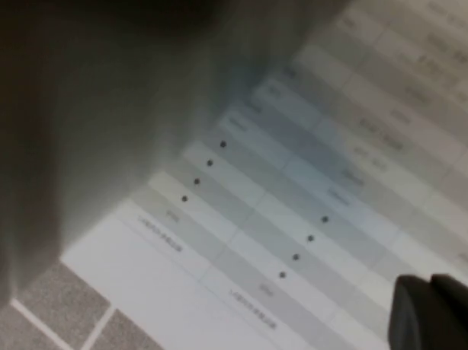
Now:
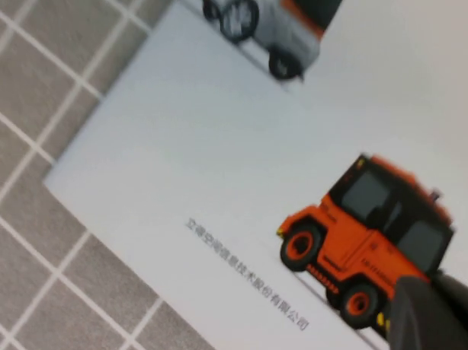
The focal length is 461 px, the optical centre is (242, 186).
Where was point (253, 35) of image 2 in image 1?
out of view
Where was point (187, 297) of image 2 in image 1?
[142, 305]
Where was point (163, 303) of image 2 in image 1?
[115, 312]
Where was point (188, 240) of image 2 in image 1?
[138, 235]
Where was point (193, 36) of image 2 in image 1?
out of view
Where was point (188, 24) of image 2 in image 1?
out of view
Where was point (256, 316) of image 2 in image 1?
[226, 324]
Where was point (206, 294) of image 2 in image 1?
[163, 301]
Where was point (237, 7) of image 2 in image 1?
out of view
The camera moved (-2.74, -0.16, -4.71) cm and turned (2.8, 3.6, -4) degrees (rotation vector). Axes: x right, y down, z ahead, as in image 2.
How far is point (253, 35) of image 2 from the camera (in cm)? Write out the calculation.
In image 1: out of view, so can't triangulate
Estimated depth ~ 22.2 cm
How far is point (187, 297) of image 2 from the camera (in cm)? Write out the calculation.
In image 1: (142, 305)
Lens distortion: small
Corrected for the turn = (142, 305) rotated by (-2.8, -3.6, 4) degrees = (100, 323)
Parallax in x = 100 - 187 = -87 px
Pixels from centre = 100 - 242 = -142 px
Depth = (focal length * move right - pixels from centre * move ahead) / parallax = (461 * (-2.74) - (-142) * (-4.71)) / (-87) = (-1263.14 - 668.82) / (-87) = -1931.96 / (-87) = 22.2 cm
